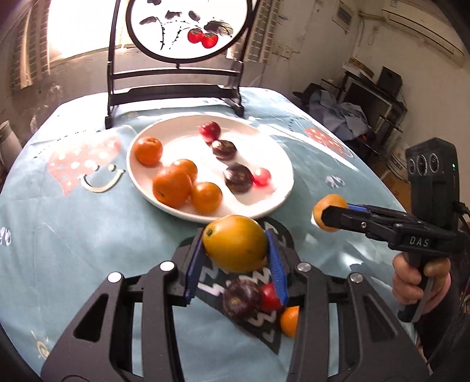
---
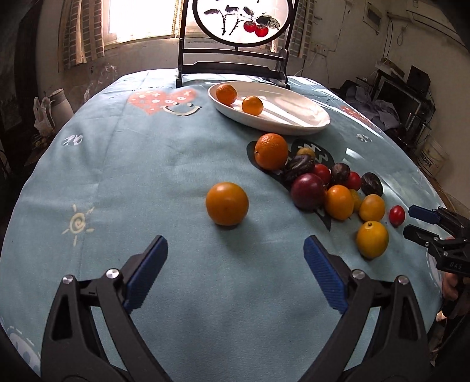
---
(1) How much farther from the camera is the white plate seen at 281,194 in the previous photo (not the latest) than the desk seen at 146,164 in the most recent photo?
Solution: 3.6 cm
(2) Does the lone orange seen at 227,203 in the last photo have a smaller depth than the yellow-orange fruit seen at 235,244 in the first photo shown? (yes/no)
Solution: No
